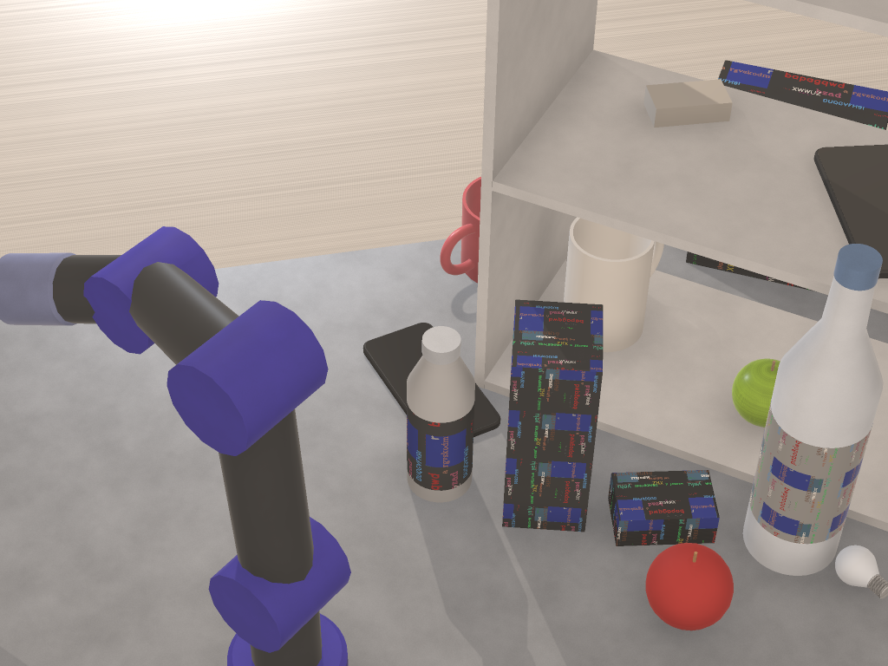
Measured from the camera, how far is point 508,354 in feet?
4.716

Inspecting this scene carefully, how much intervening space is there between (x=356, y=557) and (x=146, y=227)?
731 mm

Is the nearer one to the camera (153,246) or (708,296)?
(153,246)

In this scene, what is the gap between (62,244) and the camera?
1872 millimetres

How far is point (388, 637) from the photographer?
1.223m

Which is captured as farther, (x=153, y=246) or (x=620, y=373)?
(x=620, y=373)

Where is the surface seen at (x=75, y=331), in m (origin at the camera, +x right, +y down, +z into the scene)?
(-0.338, -0.001, 1.467)

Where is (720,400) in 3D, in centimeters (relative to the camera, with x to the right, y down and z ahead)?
(24.2, 5.9, 139.8)

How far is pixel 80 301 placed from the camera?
46.51 inches

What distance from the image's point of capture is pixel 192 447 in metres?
1.363

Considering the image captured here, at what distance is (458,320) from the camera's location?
148.3cm

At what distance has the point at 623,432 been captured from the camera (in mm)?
1373

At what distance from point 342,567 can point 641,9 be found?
937 mm

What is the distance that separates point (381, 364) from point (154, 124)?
519 millimetres

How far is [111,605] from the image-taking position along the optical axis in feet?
4.074

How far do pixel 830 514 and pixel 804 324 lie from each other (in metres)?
0.290
